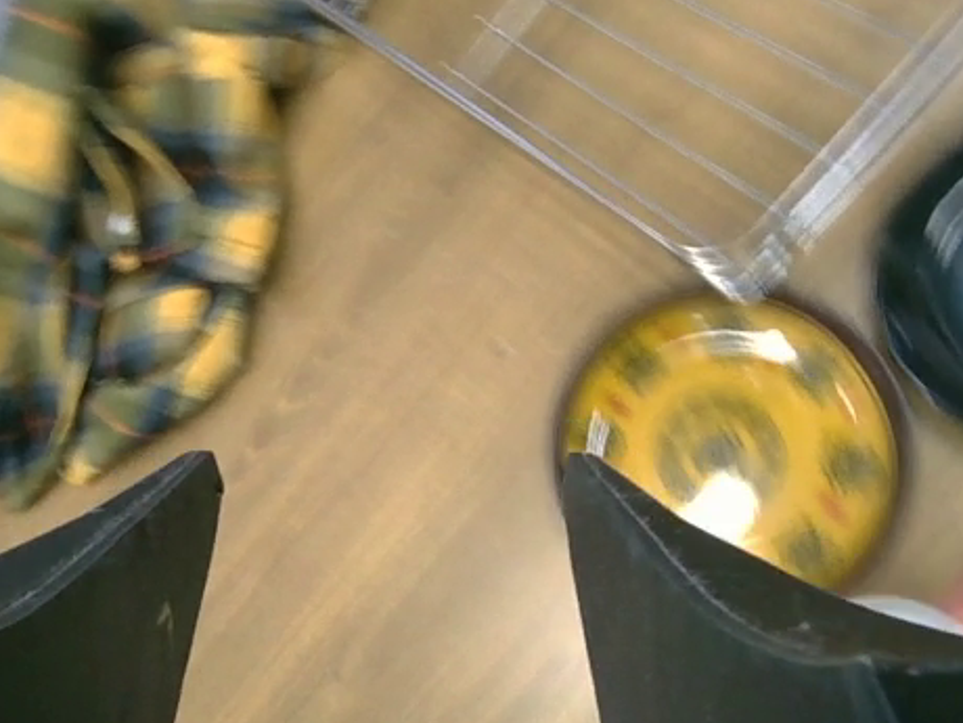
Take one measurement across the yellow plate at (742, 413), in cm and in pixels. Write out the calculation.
Actual size ≈ 14.0 cm
Edges: (603, 344), (897, 491)
Size in pixels = √((897 − 603)² + (491 − 344)²) = 329 px
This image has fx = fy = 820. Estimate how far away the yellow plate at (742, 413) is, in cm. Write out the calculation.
Distance from the camera = focal length × actual size / size in pixels = 820 × 14.0 / 329 = 34.9 cm
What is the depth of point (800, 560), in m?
0.346
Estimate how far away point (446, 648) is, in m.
0.412
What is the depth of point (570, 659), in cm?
38.4
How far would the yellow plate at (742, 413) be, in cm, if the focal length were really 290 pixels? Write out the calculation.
Distance from the camera = focal length × actual size / size in pixels = 290 × 14.0 / 329 = 12.3 cm
